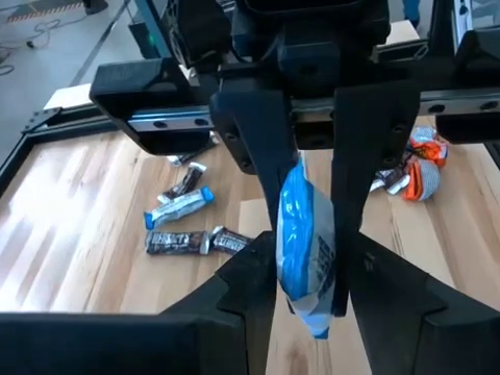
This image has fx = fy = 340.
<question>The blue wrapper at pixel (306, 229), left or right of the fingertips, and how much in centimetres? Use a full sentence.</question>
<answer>For the fingers to line up with the blue wrapper at pixel (306, 229), the hand should shift 0.4 cm left.</answer>
